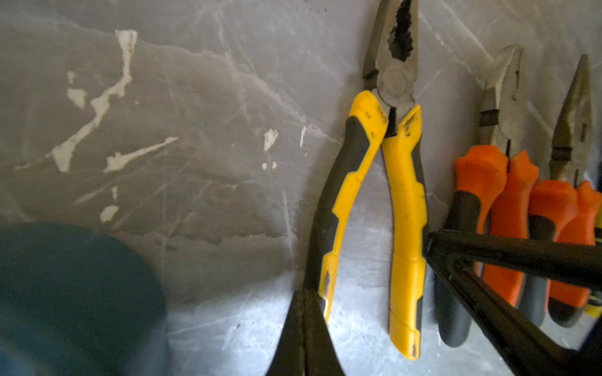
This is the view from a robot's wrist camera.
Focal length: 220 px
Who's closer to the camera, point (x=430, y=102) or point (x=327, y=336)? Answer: point (x=327, y=336)
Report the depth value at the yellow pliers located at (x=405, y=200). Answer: ~11.0 cm
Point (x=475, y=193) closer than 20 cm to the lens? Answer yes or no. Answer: yes
